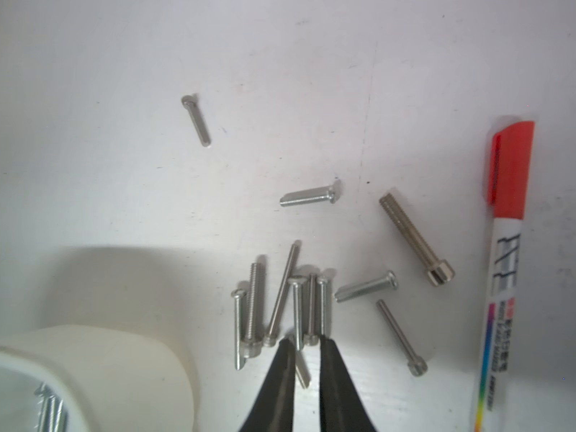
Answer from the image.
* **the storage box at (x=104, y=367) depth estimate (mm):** 120
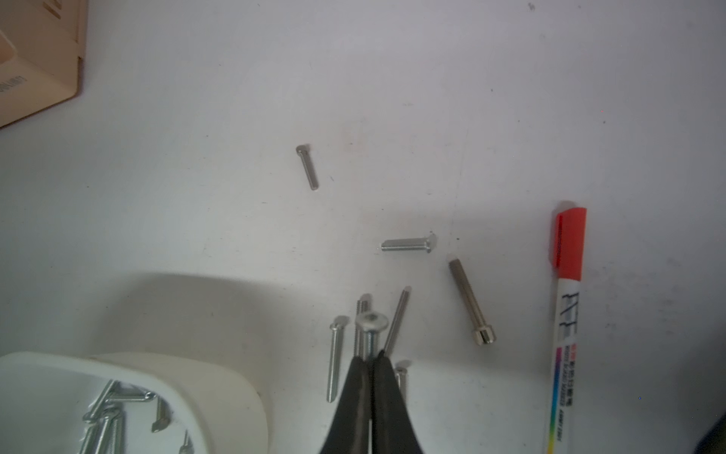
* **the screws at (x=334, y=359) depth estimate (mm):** 164
